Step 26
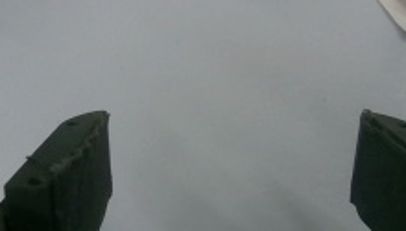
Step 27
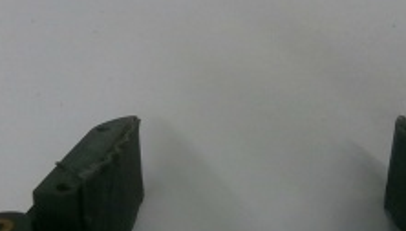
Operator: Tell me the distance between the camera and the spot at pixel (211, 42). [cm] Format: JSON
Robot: {"result_cm": 12.6}
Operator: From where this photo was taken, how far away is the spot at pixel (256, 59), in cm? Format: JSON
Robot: {"result_cm": 12.3}
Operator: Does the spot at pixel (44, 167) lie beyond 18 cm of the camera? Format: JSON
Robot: {"result": false}
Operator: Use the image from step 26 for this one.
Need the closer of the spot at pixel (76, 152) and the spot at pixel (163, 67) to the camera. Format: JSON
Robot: {"result": "spot at pixel (76, 152)"}
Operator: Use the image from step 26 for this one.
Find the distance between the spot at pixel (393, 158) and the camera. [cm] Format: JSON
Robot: {"result_cm": 8.0}
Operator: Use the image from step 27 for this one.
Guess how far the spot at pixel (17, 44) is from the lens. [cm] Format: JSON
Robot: {"result_cm": 13.0}
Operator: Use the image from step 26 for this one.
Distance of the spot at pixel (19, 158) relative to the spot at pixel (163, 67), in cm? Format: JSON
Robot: {"result_cm": 6.2}
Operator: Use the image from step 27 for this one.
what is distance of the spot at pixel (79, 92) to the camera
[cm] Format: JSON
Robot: {"result_cm": 12.2}
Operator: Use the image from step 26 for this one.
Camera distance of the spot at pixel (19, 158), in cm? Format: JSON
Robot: {"result_cm": 13.9}
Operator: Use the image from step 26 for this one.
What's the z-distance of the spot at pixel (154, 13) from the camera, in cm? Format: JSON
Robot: {"result_cm": 17.1}
